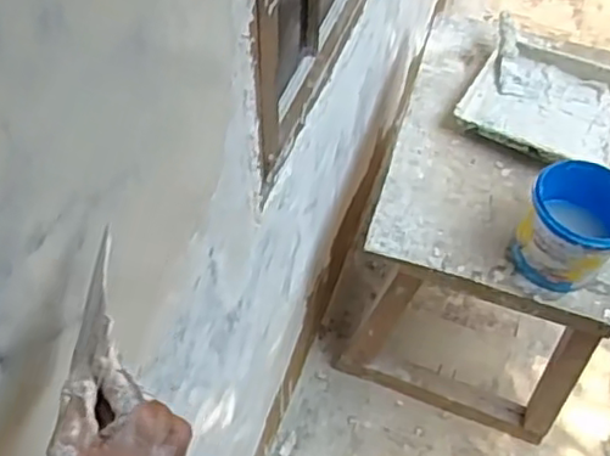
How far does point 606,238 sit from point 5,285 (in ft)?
3.121

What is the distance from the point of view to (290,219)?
113.6 centimetres

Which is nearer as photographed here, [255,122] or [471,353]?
[255,122]

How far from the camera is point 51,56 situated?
0.418 m

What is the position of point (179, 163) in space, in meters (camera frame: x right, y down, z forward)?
(-0.111, -0.058, 0.657)

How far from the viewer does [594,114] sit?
1458 millimetres

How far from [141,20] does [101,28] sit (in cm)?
5.3

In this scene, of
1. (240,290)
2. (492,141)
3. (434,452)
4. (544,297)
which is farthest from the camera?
(434,452)

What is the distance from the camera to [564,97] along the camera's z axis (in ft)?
4.854

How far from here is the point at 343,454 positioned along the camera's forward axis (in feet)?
5.167

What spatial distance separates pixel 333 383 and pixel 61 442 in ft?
4.353

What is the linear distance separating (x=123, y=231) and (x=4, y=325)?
13.6cm

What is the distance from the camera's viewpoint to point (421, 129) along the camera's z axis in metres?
1.408

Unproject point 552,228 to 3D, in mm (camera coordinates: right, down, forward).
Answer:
(376, 0, 1118)

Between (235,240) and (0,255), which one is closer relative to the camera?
(0,255)

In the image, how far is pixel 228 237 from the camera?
0.869 meters

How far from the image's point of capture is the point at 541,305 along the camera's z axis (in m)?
1.238

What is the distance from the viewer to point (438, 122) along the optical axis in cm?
142.5

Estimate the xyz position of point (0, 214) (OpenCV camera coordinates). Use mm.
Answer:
(-172, -8, 419)

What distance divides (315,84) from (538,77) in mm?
638

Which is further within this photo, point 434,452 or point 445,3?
point 445,3

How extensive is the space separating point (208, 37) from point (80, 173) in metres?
0.207

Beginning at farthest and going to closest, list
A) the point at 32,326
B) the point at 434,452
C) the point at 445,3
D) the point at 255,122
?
the point at 445,3, the point at 434,452, the point at 255,122, the point at 32,326
